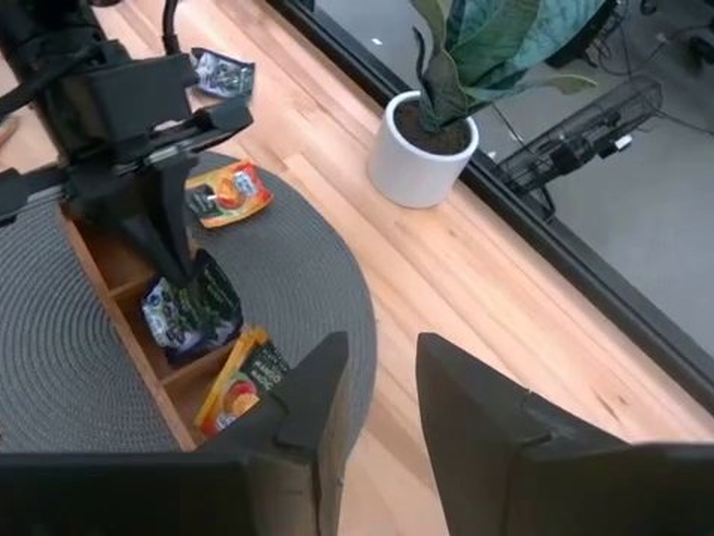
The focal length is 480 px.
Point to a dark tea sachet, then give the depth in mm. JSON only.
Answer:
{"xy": [191, 304], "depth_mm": 339}

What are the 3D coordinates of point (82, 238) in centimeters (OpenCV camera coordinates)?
(-21.6, -2.3, 37.1)

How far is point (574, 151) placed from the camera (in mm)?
1416

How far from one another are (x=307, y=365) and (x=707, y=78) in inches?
127.17

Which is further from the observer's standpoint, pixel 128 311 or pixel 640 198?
pixel 640 198

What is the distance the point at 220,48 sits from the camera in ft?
1.855

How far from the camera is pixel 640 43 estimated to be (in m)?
2.584

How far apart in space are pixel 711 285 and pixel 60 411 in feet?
6.974

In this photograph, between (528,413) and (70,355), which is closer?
(528,413)

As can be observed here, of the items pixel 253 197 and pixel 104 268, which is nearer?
pixel 104 268

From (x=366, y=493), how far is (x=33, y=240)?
1.105 ft

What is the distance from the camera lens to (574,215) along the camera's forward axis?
1.828 meters

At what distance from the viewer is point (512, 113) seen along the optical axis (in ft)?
6.668

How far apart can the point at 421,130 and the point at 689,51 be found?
9.715 feet

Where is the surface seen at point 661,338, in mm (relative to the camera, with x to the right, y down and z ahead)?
(301, 70, 483)

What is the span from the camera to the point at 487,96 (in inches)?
14.83

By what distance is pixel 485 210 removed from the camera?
0.532 meters

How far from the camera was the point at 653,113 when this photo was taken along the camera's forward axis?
4.251 feet
